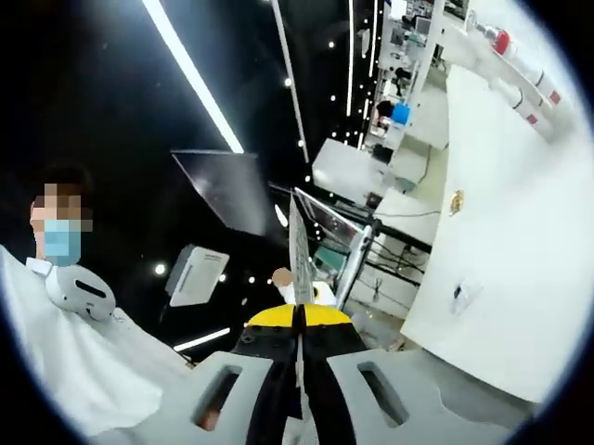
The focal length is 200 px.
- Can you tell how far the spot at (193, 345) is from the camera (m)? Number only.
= 3.04
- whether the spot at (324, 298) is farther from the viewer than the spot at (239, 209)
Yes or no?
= No
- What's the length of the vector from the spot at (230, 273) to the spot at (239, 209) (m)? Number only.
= 3.29
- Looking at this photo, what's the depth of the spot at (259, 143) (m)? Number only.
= 3.06
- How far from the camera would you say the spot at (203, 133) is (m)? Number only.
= 2.01
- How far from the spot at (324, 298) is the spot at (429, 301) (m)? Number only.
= 0.24
